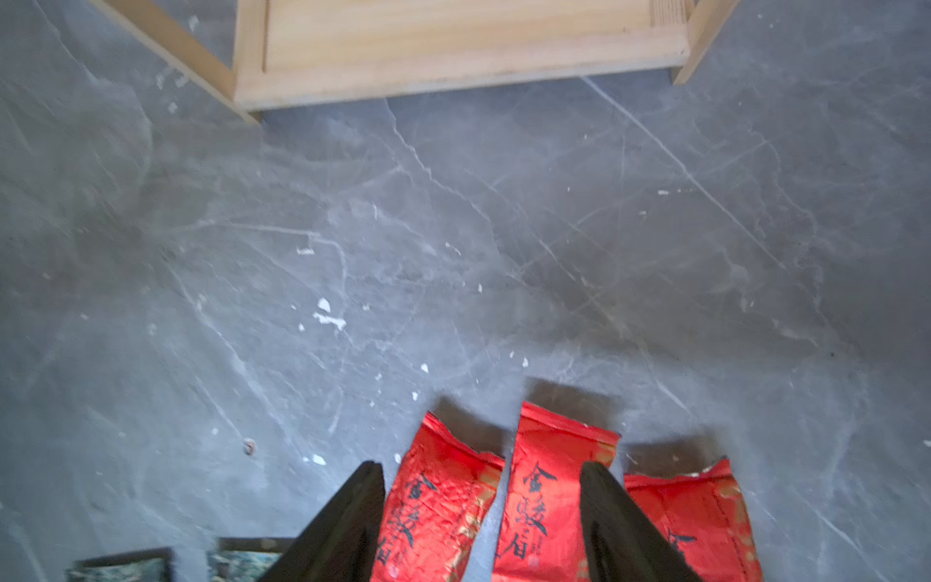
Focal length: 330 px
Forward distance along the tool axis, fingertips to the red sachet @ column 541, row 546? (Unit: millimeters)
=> It's 41 millimeters.
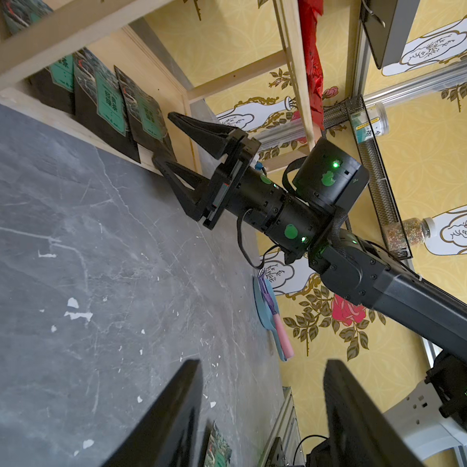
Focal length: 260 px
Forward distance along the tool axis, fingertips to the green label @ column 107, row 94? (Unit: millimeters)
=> It's 222 millimeters.
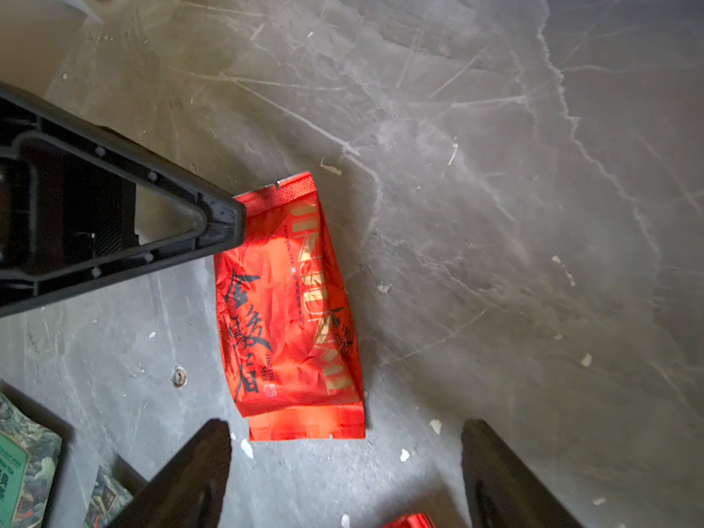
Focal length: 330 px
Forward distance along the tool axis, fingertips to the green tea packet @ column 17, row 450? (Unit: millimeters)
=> It's 65 millimeters.
